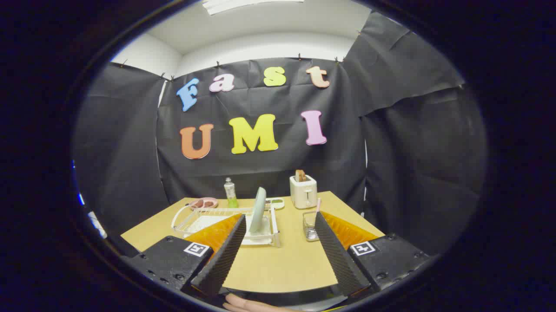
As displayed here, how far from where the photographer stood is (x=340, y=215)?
0.574 meters

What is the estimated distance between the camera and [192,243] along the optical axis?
6.2 cm

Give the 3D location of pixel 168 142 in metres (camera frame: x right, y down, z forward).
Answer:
(-0.978, -0.165, 0.903)

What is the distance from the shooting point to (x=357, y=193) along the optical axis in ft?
3.494

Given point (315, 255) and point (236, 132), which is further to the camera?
point (236, 132)

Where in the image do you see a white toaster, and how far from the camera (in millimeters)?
(303, 192), 695 millimeters

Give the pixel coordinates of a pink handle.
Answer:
(318, 204)

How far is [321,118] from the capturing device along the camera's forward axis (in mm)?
1025

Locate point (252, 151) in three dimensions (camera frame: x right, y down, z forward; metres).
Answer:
(-0.213, -0.063, 1.002)

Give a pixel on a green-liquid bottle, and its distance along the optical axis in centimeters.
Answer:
(230, 193), 76.0 centimeters

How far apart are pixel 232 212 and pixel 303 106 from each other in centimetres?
98.0

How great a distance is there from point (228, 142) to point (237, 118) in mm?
219

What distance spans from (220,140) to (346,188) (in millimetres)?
1091

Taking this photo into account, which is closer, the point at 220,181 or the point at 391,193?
the point at 391,193

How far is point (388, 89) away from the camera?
58.8 cm

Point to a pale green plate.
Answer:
(259, 210)

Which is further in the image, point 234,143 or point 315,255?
point 234,143

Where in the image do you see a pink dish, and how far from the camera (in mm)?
(203,203), 791 mm

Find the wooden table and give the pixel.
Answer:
(278,264)

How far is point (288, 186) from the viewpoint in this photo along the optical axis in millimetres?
1022

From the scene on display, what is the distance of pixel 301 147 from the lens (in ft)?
3.361

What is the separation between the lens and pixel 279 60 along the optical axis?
99.0cm

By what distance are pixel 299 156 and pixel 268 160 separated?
23.3cm
